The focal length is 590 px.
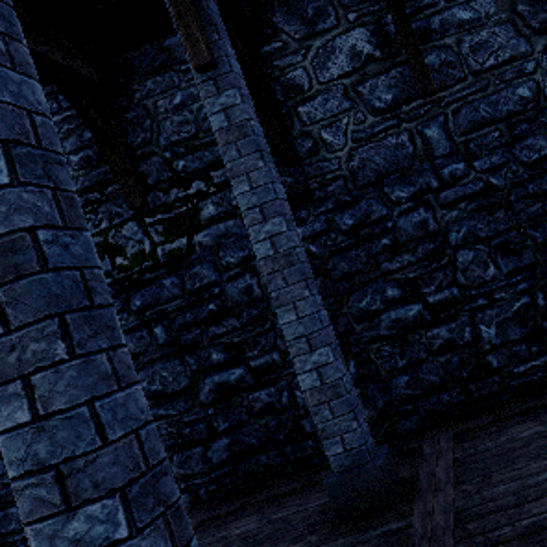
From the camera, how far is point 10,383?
2190 millimetres

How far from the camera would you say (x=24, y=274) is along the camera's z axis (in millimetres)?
2167

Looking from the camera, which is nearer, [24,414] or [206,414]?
[24,414]

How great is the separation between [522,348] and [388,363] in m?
1.59

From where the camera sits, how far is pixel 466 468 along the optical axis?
510cm

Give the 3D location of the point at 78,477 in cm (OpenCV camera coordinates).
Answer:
(-59, 65, 212)

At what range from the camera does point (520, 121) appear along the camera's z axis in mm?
6914

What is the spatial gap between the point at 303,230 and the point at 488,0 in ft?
12.3

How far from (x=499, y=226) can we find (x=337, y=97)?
2711 mm

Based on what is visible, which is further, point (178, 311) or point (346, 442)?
point (178, 311)

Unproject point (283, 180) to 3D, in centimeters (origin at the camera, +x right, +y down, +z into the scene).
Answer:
(20, -126, 798)

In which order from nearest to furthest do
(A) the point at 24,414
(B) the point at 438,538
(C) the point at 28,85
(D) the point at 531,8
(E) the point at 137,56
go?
(A) the point at 24,414 < (C) the point at 28,85 < (B) the point at 438,538 < (D) the point at 531,8 < (E) the point at 137,56

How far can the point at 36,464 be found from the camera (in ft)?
7.09

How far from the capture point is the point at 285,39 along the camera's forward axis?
7.81m

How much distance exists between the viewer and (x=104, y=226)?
8.76 metres

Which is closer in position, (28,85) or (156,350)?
(28,85)

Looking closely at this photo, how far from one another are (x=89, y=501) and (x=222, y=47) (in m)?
4.37

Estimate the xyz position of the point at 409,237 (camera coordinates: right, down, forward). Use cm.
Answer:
(169, -45, 702)

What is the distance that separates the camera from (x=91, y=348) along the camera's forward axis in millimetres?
2229

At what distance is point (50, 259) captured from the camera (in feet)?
7.24

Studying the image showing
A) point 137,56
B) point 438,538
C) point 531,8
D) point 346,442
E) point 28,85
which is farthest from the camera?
point 137,56

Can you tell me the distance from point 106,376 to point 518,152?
19.7 feet

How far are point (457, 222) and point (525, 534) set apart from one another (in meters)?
4.03
